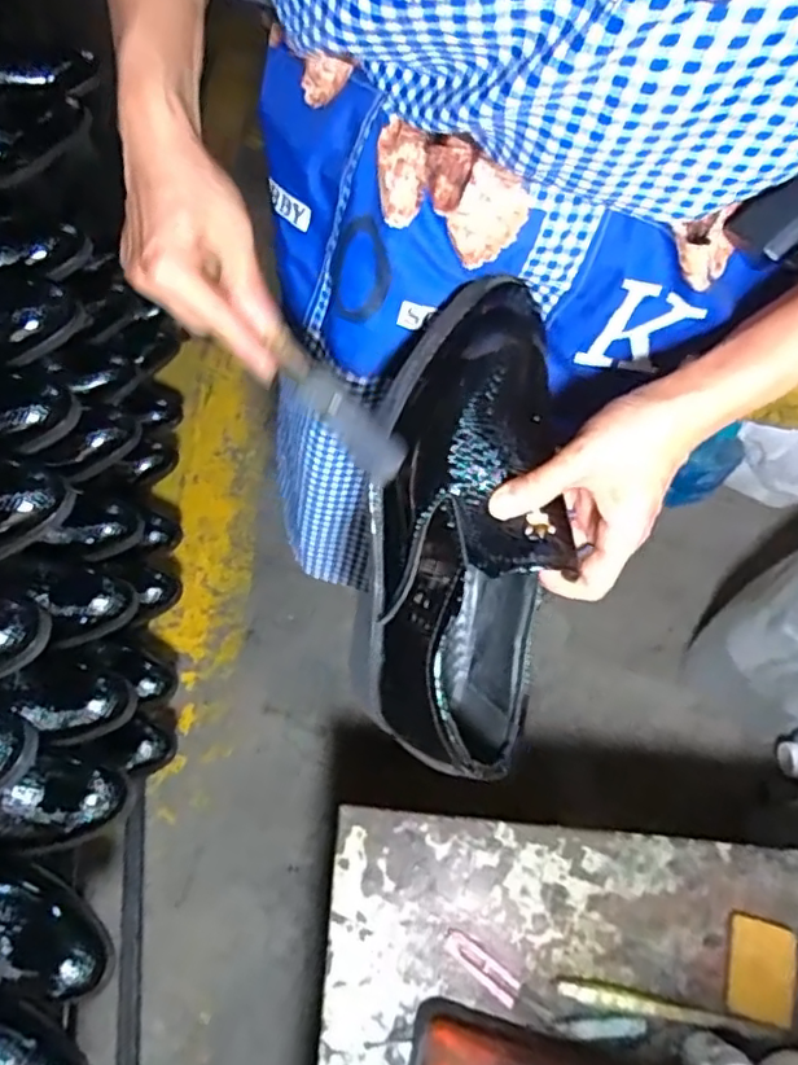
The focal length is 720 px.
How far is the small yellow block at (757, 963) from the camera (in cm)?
61.0
